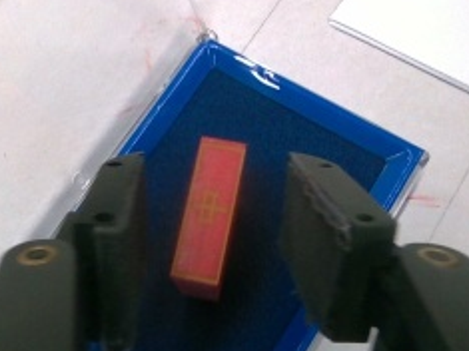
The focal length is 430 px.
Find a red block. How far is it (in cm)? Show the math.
Pixel: (212, 218)
Endpoints: (182, 213), (233, 223)
Size in the image = √((233 - 182)² + (223 - 213)²) = 52 px
Real size ≈ 1.2 cm
Distance from the camera = focal length × real size / size in the image = 430 × 1.2 / 52 = 9.9 cm
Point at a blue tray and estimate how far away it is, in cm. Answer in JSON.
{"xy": [350, 140], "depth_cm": 13.9}
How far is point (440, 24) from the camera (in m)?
0.16
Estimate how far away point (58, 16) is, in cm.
17.8
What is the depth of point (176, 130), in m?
0.14
